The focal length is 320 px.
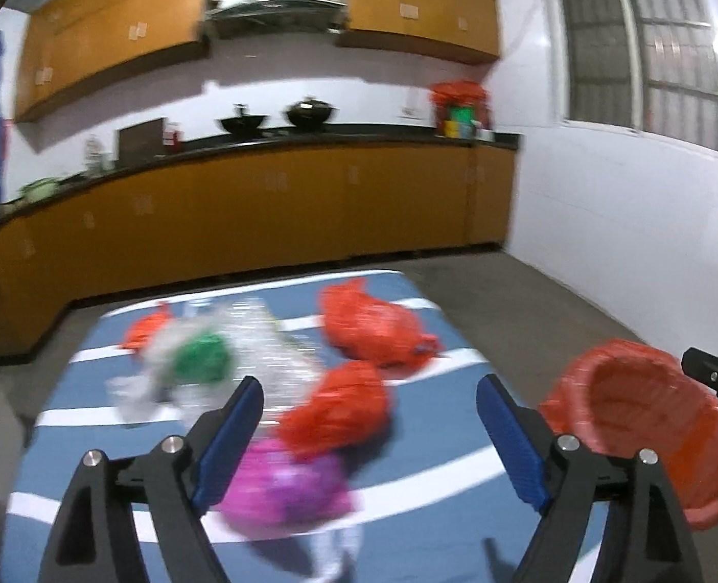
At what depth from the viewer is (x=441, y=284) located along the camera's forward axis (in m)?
1.627

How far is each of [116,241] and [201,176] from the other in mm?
631

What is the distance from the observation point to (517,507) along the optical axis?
0.165 metres

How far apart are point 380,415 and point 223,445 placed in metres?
0.167

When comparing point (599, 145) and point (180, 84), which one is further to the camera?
point (180, 84)

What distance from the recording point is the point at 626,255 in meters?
1.117

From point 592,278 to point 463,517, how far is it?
1.710m

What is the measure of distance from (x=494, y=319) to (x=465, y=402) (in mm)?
1163

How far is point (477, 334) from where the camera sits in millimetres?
1209

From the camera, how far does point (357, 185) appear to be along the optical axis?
5.350 feet

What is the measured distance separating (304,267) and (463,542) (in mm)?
1732

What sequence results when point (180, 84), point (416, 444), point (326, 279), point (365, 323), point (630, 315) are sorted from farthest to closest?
1. point (180, 84)
2. point (630, 315)
3. point (326, 279)
4. point (365, 323)
5. point (416, 444)

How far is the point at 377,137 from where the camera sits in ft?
5.056

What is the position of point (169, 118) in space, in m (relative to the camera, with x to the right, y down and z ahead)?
(-1.282, -1.170, 1.591)

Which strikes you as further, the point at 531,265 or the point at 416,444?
the point at 531,265

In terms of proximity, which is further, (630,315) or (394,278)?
(630,315)

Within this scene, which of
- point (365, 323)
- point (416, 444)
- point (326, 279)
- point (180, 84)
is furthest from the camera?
point (180, 84)

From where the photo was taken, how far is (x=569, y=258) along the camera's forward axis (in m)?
1.517

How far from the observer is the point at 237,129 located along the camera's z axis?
4.965ft

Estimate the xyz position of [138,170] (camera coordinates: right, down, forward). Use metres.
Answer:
(-1.164, -0.638, 1.257)

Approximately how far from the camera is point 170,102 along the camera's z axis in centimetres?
154.2

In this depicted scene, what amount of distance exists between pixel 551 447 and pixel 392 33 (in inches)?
84.45

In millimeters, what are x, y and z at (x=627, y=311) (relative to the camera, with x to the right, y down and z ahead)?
(1340, 89, 1138)
